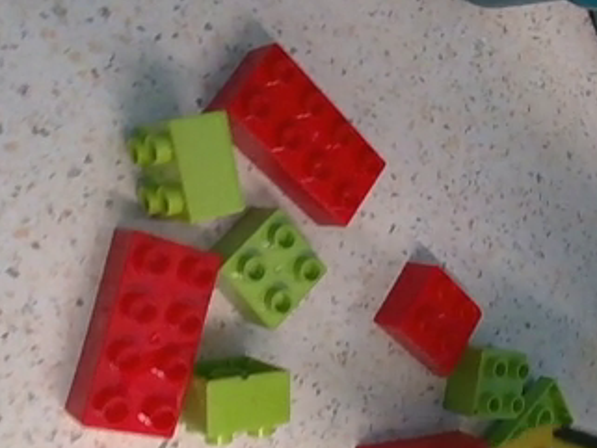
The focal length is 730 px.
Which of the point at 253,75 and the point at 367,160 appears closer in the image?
the point at 253,75

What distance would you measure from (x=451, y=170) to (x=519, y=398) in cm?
11.0

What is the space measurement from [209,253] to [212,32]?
7.9cm

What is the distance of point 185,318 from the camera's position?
23.4cm

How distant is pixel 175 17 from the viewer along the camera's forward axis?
0.838 feet

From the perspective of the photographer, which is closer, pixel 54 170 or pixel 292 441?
pixel 54 170

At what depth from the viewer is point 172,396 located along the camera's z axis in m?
0.235

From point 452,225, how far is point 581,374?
0.132 metres

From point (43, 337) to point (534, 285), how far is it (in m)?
0.238

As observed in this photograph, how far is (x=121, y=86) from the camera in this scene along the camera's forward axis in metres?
0.246

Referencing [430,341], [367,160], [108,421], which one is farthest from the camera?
[430,341]

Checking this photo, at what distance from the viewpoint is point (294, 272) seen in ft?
0.846

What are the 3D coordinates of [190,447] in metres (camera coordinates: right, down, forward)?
(-0.040, 0.082, 0.261)

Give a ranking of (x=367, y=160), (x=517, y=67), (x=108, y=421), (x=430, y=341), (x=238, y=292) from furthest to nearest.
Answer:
(x=517, y=67) > (x=430, y=341) > (x=367, y=160) > (x=238, y=292) > (x=108, y=421)

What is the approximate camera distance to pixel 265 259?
25.3 cm

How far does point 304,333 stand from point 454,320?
69 millimetres

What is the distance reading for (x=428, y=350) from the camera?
0.302 metres

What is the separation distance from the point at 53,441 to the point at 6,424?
0.63 inches

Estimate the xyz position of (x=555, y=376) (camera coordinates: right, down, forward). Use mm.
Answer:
(137, 81, 373)

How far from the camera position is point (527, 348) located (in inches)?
14.18

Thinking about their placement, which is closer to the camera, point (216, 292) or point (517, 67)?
point (216, 292)

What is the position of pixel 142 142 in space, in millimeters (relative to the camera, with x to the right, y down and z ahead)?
(-49, -25, 234)

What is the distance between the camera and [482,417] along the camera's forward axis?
0.318 metres
